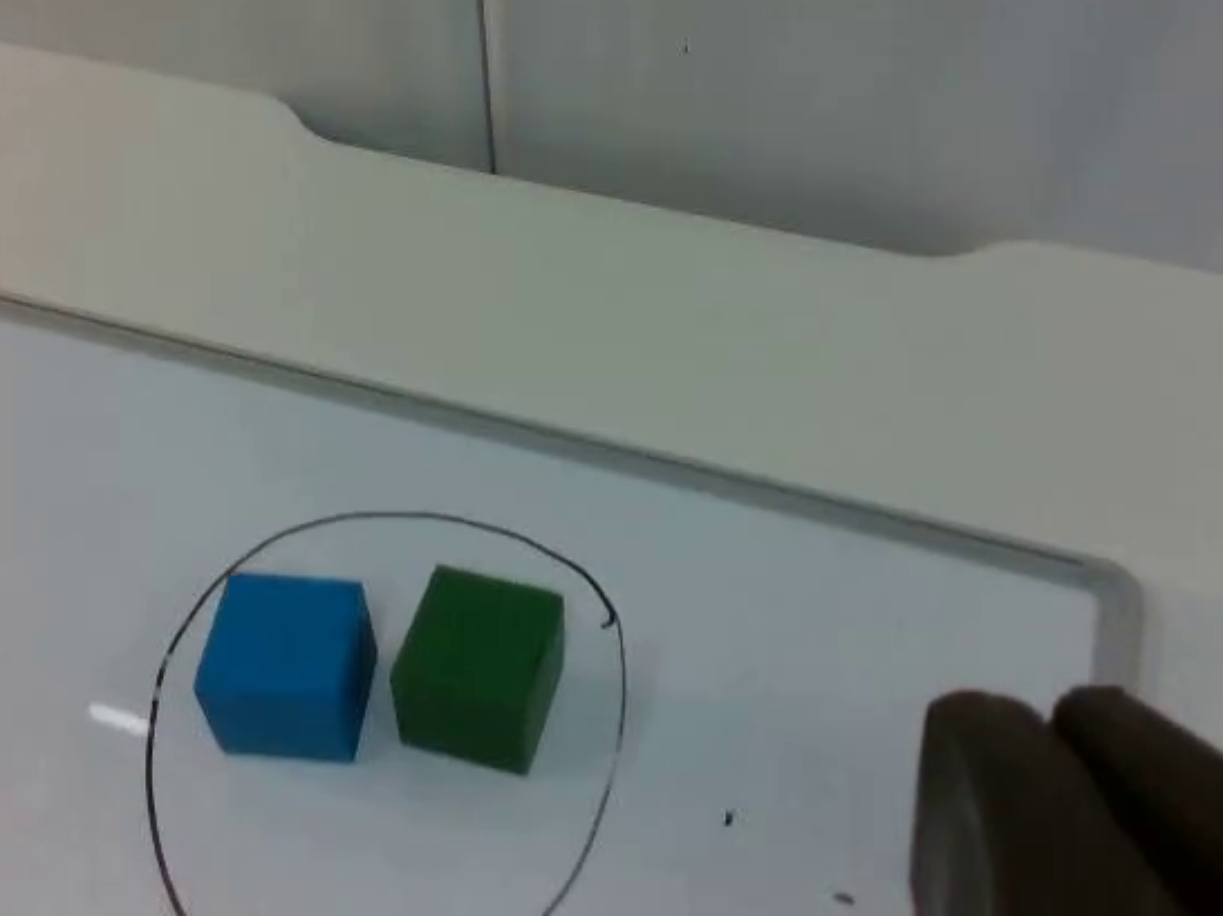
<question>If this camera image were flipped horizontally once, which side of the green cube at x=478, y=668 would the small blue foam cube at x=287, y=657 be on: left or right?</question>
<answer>Right.</answer>
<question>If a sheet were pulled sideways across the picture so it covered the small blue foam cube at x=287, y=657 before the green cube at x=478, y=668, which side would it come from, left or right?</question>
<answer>Left.</answer>
